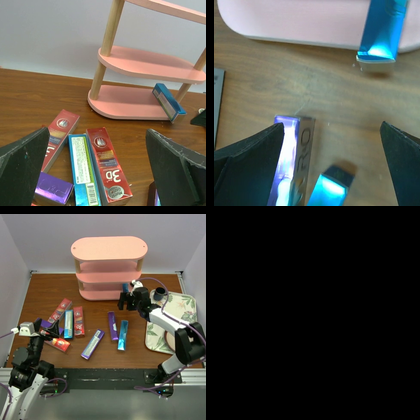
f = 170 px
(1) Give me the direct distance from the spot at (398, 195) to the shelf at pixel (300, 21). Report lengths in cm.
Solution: 25.3 cm
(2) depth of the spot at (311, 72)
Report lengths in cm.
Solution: 27.8 cm
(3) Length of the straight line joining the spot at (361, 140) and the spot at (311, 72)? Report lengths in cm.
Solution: 13.3 cm
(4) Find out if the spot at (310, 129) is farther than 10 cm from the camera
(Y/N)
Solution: Y
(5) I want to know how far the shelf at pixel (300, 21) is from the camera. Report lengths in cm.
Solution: 26.0 cm
